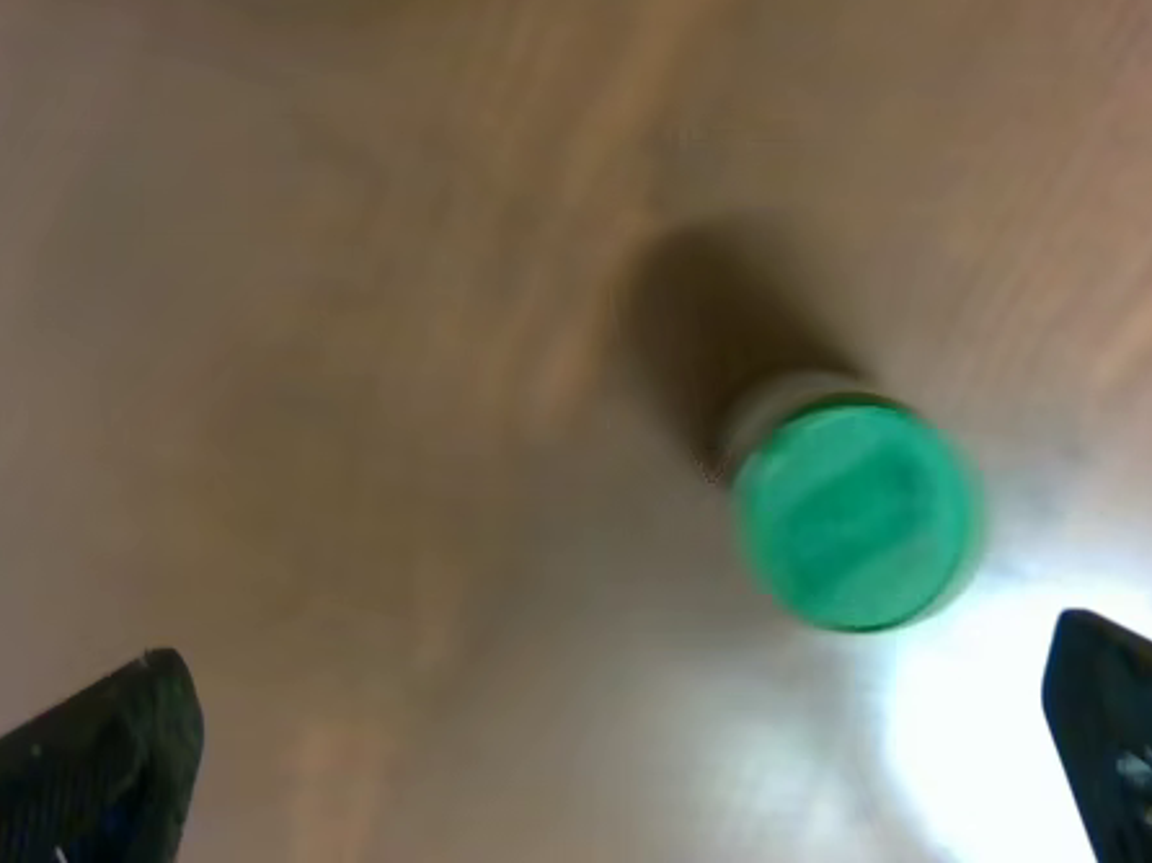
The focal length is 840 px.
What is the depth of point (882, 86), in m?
0.296
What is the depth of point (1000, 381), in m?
0.305
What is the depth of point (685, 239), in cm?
31.2
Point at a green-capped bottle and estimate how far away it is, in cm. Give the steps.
Pixel: (856, 515)
Edges: (772, 430), (946, 604)
Apparent span = √((946 - 772)² + (604 - 430)²) = 246 px
Real span ≈ 6.9 cm
Distance = focal length × real span / apparent span = 840 × 6.9 / 246 = 23.6 cm
